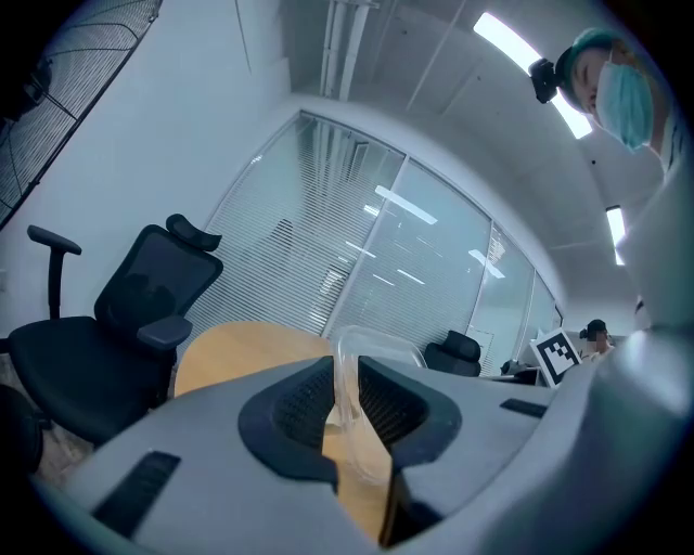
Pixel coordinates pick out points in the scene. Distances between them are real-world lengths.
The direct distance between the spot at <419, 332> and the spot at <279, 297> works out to 1.06 m.
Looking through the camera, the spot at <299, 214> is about 1.12 m away.
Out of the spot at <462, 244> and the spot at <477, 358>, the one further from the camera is the spot at <462, 244>.
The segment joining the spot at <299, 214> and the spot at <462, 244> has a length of 1.44 m.
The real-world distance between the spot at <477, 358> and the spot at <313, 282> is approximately 1.44 m.
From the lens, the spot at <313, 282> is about 1.09 m away.
